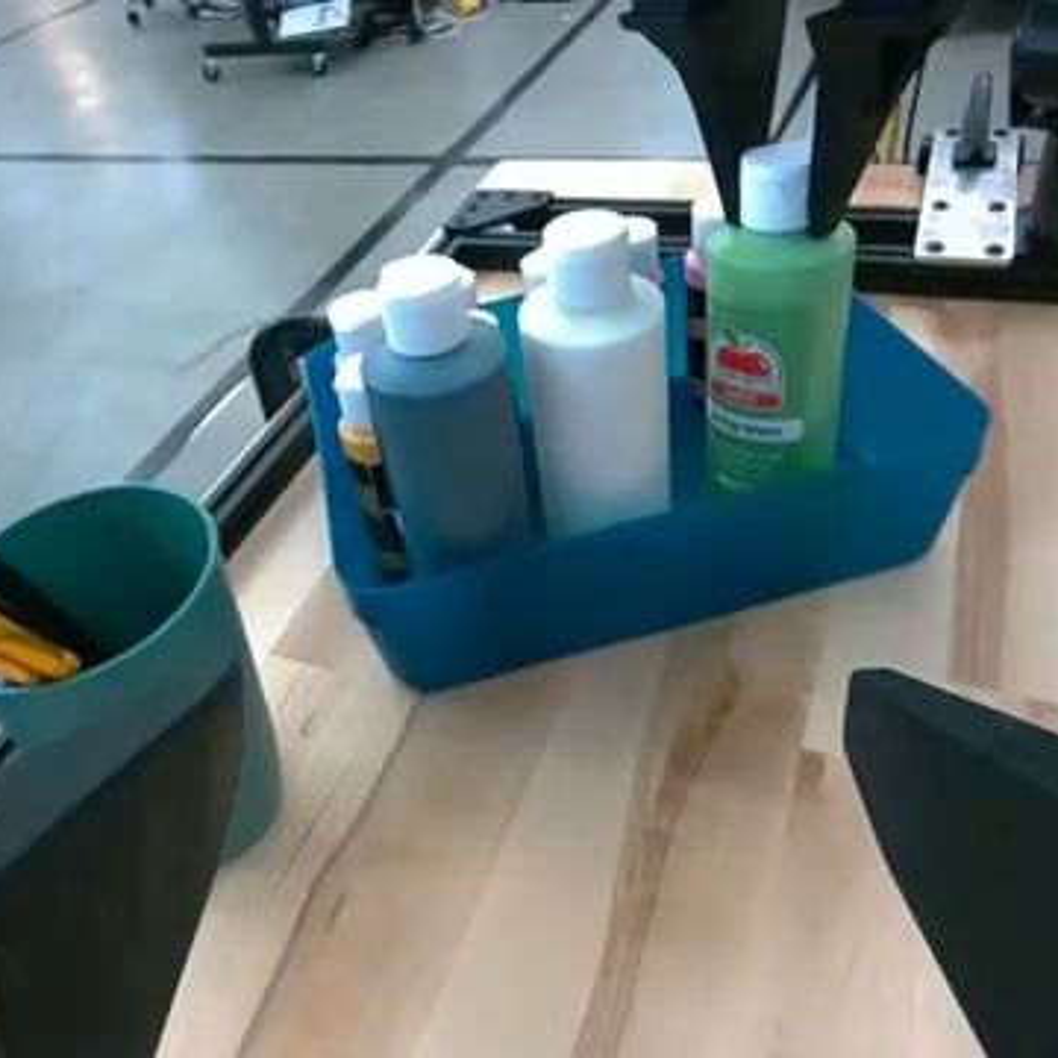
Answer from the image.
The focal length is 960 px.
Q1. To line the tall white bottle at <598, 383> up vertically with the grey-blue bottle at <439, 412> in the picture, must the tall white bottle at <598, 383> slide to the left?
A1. yes

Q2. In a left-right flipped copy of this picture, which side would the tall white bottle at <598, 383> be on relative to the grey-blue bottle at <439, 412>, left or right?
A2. left

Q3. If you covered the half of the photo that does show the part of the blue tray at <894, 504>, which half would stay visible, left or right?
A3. left

